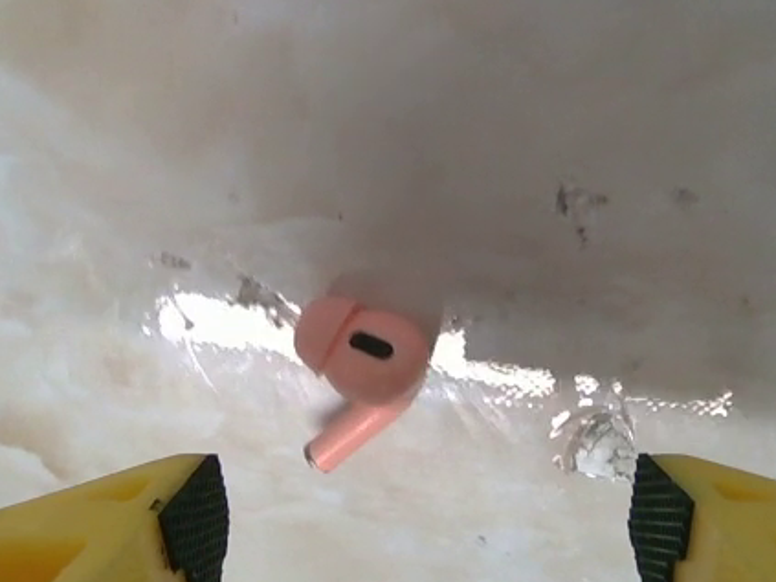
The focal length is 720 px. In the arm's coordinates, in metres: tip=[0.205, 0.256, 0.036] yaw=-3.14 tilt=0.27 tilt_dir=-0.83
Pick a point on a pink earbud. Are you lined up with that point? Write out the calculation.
Pink earbud: at (371, 355)
Spot straight below the gripper: (461, 384)
Gap right in the image ≈ -0.012 m
Gap up in the image ≈ 0.010 m
Image right, in the arm's axes = (cos(yaw), sin(yaw)) = (cos(-3.14), sin(-3.14)) = (-1.000, -0.002)
Image up, in the arm's axes = (-sin(yaw), cos(yaw)) = (0.002, -1.000)
Move = gap right · image right + gap up · image up = -0.012 · (-1.000, -0.002) + 0.010 · (0.002, -1.000) = (0.012, -0.010) m
Target = tip + move = (0.205, 0.256) + (0.012, -0.010) = (0.217, 0.246) m
Distance to move = √(0.012² + (-0.010)²) = 0.016 m
Lined up (within 0.02 m)? 0.016 < 0.02, so yes
